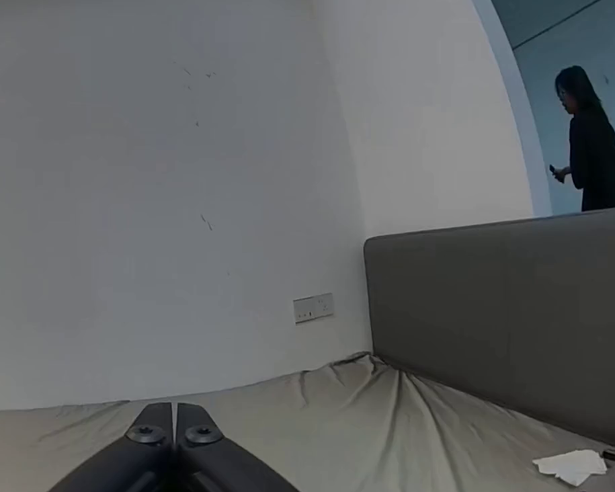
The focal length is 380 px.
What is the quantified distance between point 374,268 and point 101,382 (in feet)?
3.76

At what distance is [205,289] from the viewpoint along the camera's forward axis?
1.39m

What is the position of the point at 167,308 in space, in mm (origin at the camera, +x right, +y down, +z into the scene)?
(-503, 236, 1324)

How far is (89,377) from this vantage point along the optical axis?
1.19 m

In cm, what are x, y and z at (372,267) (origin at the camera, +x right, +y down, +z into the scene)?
(26.7, 8.4, 156.7)

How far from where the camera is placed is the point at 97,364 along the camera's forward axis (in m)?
1.20

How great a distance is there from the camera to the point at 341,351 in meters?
1.61

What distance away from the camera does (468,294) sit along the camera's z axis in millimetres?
1095

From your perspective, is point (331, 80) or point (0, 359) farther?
point (331, 80)

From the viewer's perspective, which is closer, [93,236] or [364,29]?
[93,236]

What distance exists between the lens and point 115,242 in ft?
4.12

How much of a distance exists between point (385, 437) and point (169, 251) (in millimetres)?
958

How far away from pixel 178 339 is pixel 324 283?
2.058 ft

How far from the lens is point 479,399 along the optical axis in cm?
106.2

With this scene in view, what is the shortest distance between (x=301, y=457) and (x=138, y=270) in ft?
2.81

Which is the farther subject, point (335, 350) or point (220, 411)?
point (335, 350)

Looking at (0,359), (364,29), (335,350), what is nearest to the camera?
(0,359)

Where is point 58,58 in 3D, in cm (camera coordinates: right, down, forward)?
(-94.7, -77.8, 118.1)

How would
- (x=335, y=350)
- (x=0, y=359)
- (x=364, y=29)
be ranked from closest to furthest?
(x=0, y=359) → (x=364, y=29) → (x=335, y=350)

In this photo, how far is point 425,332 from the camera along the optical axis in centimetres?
129.3

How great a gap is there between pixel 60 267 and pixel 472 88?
148.6cm

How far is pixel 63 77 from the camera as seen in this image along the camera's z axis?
1189mm

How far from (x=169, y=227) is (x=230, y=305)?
0.38m
